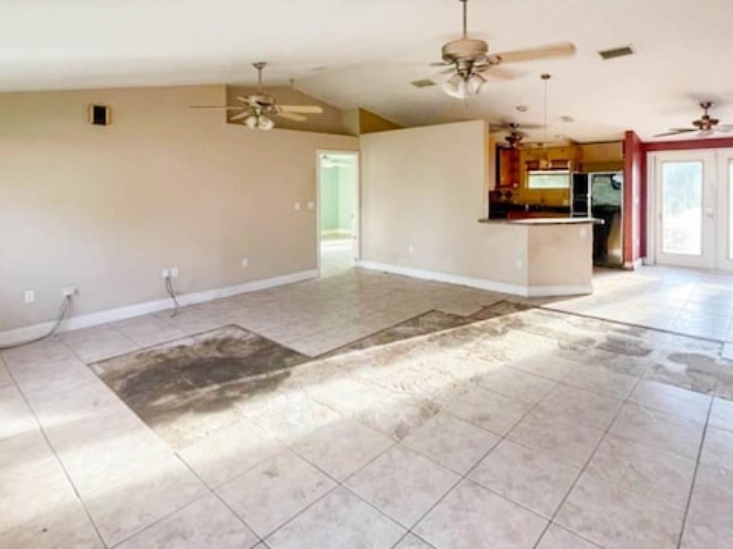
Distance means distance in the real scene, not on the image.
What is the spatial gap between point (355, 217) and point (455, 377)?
5327 mm

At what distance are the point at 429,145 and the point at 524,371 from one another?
4.55 m

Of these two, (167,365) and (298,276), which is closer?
(167,365)

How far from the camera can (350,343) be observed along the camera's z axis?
4.26m

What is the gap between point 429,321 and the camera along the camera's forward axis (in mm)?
4949

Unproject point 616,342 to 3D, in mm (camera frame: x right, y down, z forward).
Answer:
(2345, 637, 4073)

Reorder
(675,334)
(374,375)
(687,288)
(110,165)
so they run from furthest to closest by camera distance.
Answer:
1. (687,288)
2. (110,165)
3. (675,334)
4. (374,375)

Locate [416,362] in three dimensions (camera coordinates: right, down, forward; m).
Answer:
(0.43, 0.74, 3.76)

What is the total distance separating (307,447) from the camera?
2.55 metres

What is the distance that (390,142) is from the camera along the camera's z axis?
7.59m

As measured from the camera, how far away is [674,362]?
11.7ft

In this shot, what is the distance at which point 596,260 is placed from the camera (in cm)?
832

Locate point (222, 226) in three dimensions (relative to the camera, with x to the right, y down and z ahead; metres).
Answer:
(-1.98, -0.66, 6.30)

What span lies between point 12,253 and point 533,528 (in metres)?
5.15

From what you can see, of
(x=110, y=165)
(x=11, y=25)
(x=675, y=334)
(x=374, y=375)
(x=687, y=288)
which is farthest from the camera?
(x=687, y=288)

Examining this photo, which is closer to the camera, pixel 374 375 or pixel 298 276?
pixel 374 375

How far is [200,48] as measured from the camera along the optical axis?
3.56m

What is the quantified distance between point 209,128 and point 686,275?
7.86 meters

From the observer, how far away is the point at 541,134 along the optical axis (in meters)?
8.38

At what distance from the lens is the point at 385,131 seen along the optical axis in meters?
7.91

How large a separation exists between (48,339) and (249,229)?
277 cm

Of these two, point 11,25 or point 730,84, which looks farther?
point 730,84

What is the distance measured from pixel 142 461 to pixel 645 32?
5.17 metres
